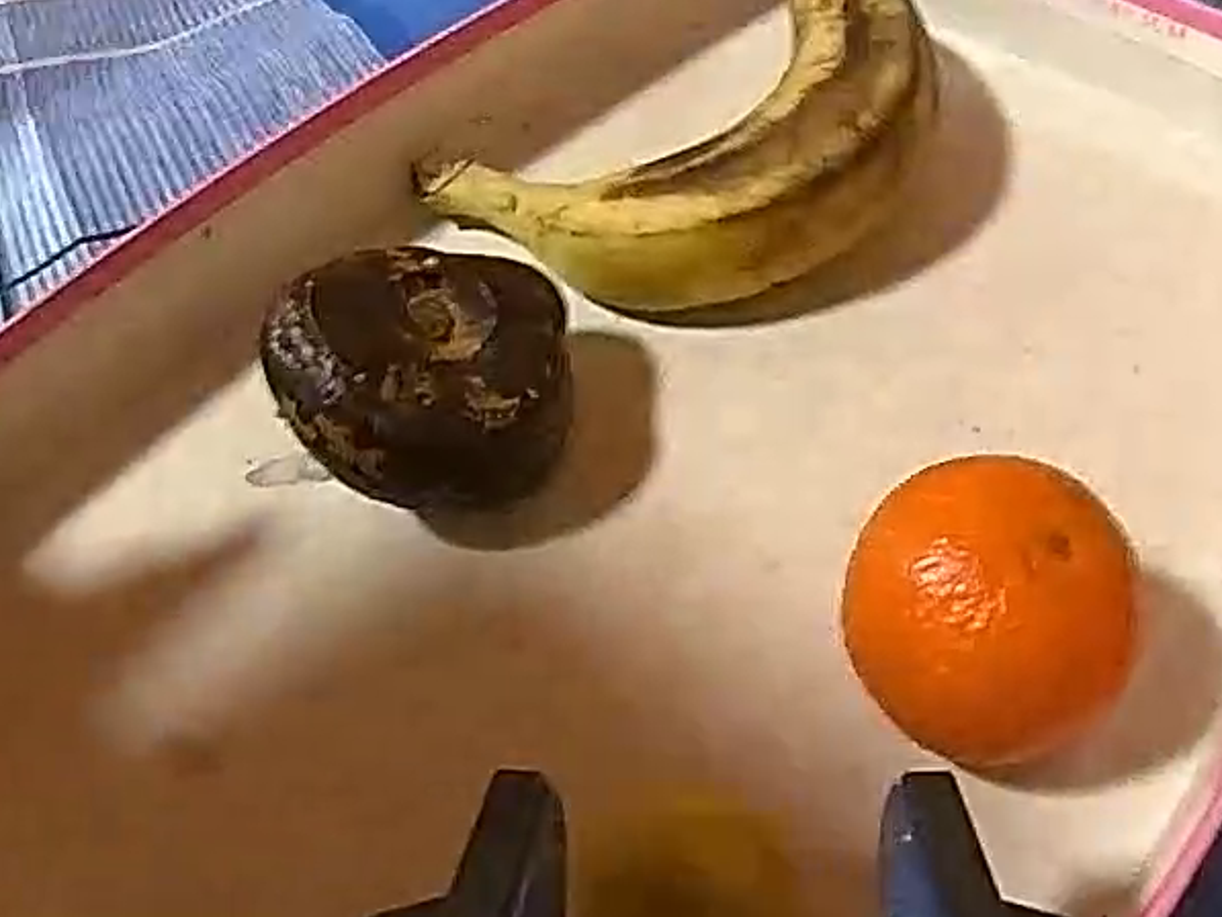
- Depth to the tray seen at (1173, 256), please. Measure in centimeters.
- approx. 23.4 centimeters
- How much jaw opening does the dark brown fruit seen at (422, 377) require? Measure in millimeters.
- approx. 46 millimeters
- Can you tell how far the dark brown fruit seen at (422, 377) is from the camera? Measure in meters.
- approx. 0.180 meters
